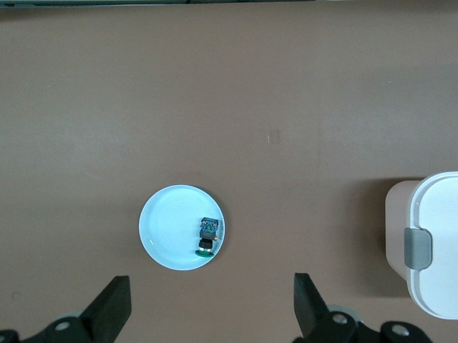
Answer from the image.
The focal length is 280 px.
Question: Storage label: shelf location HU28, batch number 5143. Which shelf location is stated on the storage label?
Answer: The stated shelf location is HU28.

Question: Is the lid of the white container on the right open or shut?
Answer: It appears shut.

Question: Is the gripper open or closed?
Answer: Open.

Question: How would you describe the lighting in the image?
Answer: Fairly even, with soft shadows.

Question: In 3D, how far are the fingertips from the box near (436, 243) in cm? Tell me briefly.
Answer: 42.1 cm away.

